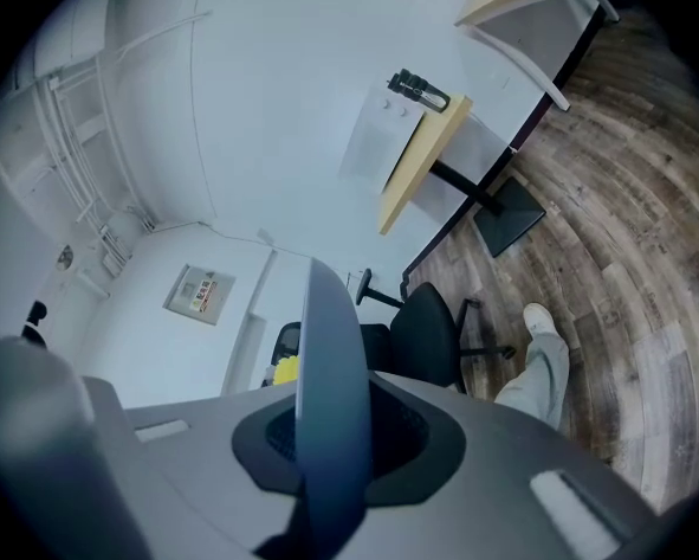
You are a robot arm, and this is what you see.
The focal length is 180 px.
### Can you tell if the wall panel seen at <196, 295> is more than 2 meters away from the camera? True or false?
False

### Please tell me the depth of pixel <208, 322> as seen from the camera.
About 1.27 meters

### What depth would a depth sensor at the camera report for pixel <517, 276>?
About 0.72 meters

